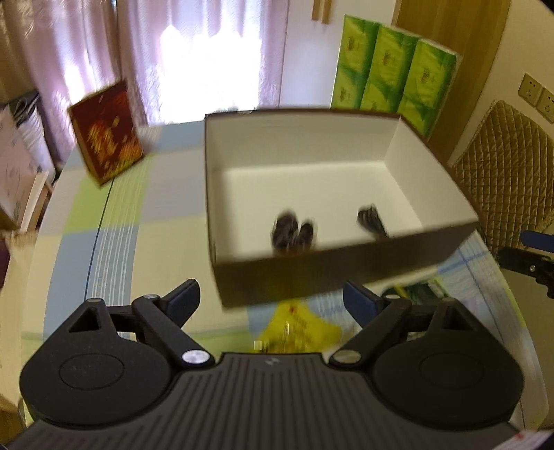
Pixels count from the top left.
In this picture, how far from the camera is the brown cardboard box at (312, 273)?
Around 24.7cm.
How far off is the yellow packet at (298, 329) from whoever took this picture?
27.8cm.
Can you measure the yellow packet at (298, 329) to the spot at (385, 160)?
The distance is about 37.7cm.
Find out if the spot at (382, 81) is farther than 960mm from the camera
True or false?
False
